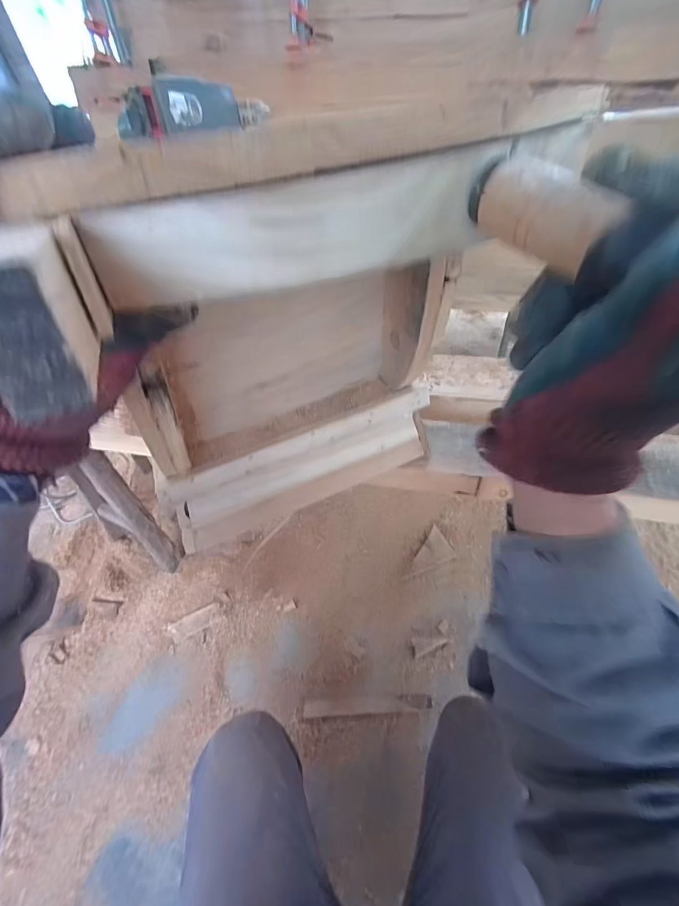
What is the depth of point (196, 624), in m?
1.032
